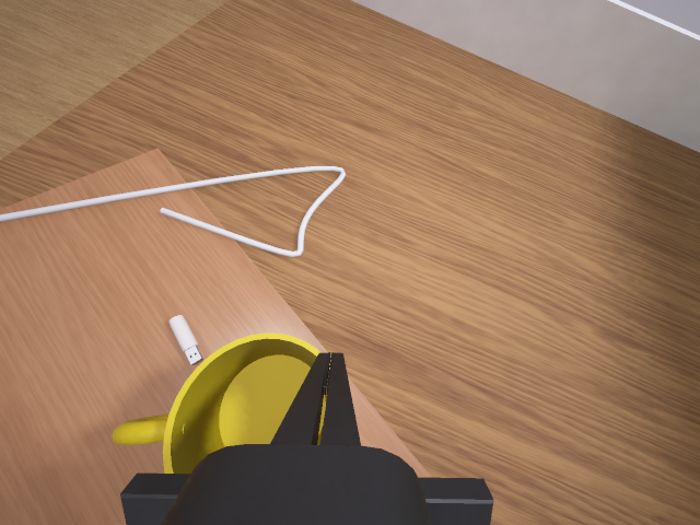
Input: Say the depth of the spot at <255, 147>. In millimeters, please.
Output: 313
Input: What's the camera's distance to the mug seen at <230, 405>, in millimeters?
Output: 202
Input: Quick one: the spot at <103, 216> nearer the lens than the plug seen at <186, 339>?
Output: No.
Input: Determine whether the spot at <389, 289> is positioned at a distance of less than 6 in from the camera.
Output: No.
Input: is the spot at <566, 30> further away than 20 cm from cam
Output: Yes.
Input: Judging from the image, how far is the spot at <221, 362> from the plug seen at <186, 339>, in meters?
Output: 0.08
